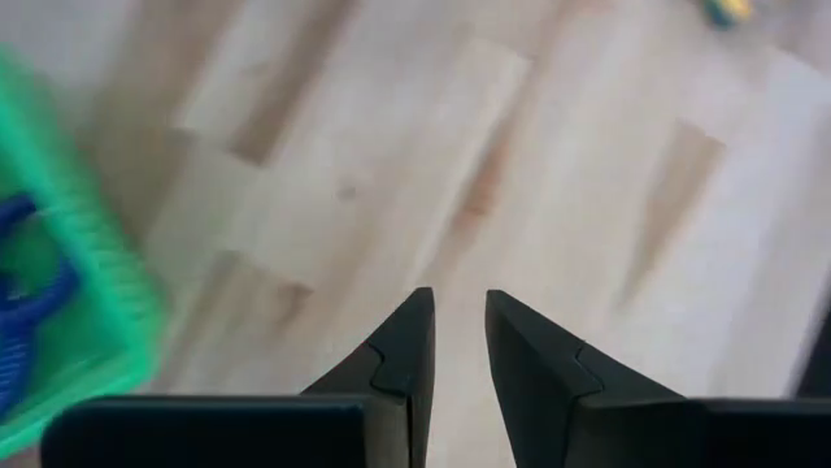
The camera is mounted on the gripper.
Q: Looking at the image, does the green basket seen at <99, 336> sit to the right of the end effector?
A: No
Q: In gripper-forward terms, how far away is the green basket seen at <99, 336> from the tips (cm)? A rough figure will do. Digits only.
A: 5
